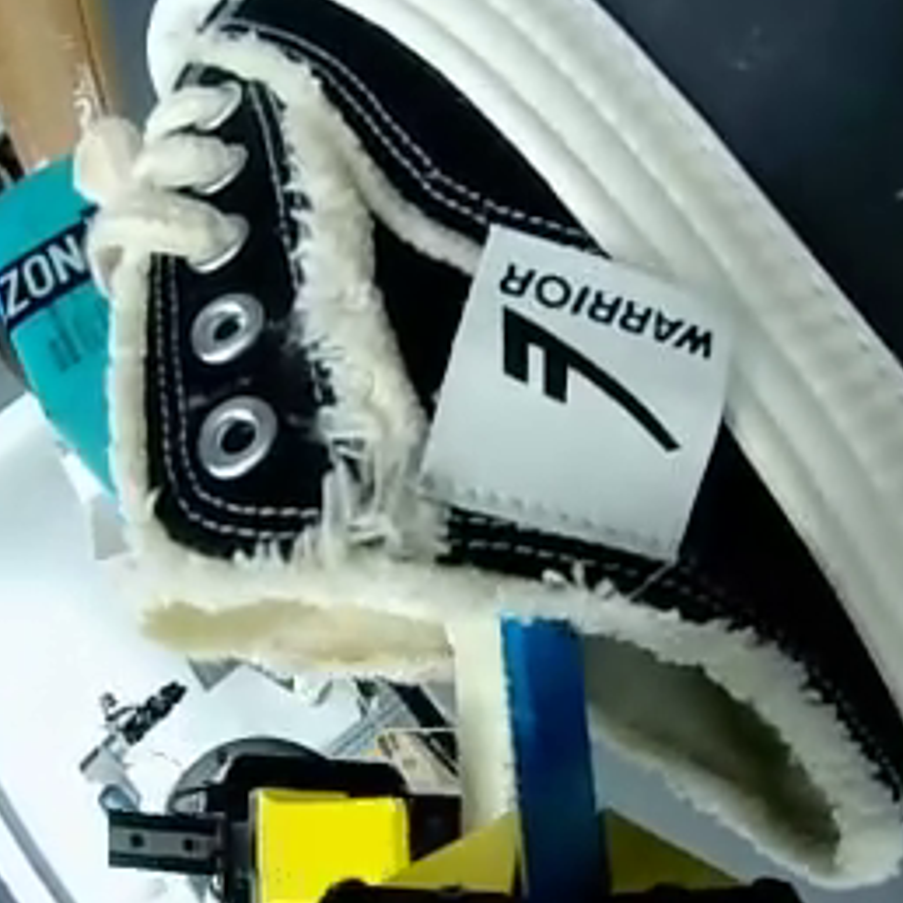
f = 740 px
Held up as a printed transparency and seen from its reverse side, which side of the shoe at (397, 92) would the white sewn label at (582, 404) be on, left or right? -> left
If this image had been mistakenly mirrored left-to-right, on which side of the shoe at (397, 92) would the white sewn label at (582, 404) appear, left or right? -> left
